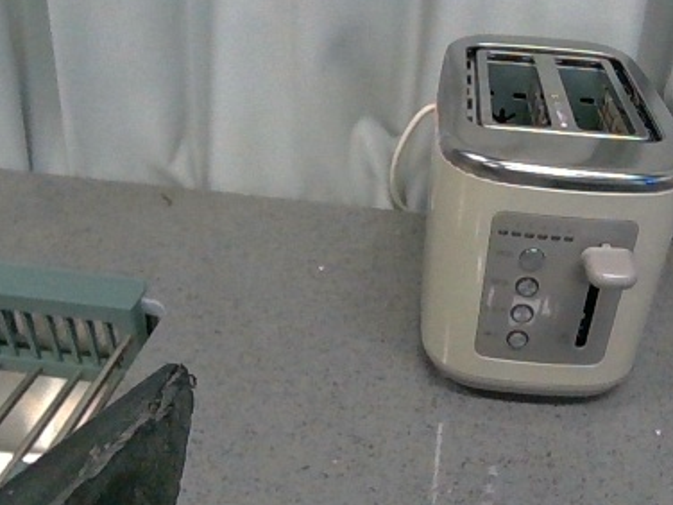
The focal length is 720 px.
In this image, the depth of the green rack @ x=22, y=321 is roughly 57.7 cm.
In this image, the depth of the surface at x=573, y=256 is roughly 40.0 cm.
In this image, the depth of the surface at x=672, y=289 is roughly 59.0 cm.
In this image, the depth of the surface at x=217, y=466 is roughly 43.8 cm.
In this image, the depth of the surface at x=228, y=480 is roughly 42.9 cm.
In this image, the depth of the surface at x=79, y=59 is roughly 66.8 cm.
